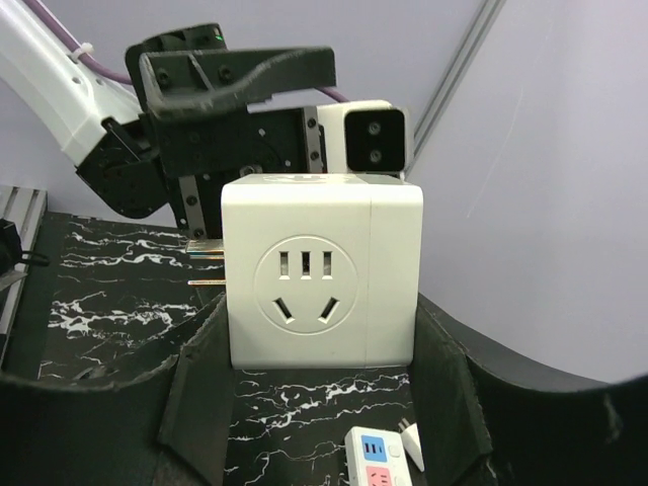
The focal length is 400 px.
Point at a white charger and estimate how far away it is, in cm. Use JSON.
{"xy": [322, 247], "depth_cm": 11.4}
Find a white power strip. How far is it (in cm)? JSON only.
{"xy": [377, 460], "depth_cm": 52.2}
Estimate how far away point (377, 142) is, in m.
0.26
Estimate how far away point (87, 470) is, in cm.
5.7
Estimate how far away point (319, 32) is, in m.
0.72
